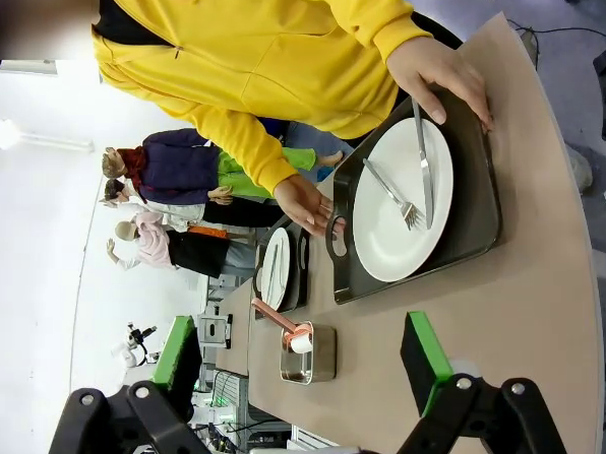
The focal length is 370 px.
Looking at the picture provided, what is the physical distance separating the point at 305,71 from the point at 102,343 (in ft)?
15.09

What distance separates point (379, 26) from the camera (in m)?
0.44

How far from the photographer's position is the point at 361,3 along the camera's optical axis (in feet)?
1.44

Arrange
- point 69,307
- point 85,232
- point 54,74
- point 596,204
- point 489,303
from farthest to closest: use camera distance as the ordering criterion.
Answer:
point 85,232 → point 69,307 → point 54,74 → point 596,204 → point 489,303

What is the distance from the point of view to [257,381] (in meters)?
1.12

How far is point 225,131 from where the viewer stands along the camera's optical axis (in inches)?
31.12

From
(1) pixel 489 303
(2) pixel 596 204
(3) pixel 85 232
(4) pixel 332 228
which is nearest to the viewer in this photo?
(1) pixel 489 303

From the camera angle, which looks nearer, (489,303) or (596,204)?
(489,303)

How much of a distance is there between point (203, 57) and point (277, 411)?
0.88m

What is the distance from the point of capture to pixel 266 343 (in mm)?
1100

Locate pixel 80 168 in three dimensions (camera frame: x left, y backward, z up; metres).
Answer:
(3.148, -4.537, 0.834)

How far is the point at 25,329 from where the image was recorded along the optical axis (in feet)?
11.79

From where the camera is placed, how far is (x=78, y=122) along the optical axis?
4187mm

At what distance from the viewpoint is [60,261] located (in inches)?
160.37

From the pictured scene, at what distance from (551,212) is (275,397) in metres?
0.86

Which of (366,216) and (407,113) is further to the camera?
(366,216)

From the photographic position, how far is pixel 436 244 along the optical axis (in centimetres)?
48.1

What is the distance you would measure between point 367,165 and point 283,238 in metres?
0.48

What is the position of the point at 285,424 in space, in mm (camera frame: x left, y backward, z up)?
(107, -1959, -1158)

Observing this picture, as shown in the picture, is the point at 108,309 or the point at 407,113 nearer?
the point at 407,113

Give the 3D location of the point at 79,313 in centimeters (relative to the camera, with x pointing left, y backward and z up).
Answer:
(284.5, -402.4, -109.9)

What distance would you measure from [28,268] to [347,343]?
4.81 meters

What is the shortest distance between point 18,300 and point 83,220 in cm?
141.5
